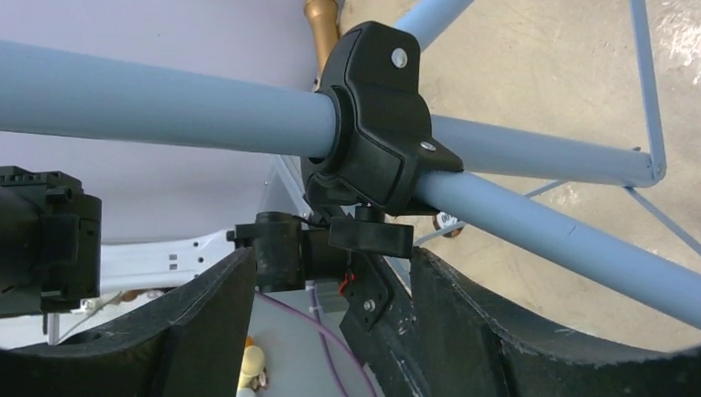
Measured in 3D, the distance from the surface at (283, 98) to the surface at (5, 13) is 55.8 cm.
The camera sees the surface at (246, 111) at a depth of 10.4 cm.
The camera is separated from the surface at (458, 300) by 9.8 cm.
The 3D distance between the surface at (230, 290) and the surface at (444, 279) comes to 5.5 cm.
